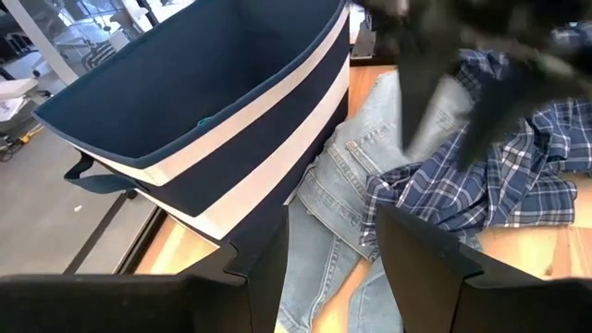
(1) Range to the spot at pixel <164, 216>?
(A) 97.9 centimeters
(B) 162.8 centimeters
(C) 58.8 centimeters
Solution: C
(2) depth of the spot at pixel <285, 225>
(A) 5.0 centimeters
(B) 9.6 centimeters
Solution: B
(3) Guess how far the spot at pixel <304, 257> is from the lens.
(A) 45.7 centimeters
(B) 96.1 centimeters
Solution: A
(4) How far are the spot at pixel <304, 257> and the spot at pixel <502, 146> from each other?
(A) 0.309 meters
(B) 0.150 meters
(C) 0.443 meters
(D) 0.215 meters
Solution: A
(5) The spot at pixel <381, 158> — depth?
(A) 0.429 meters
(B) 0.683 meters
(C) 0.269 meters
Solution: A
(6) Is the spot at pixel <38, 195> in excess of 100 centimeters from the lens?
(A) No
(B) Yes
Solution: B
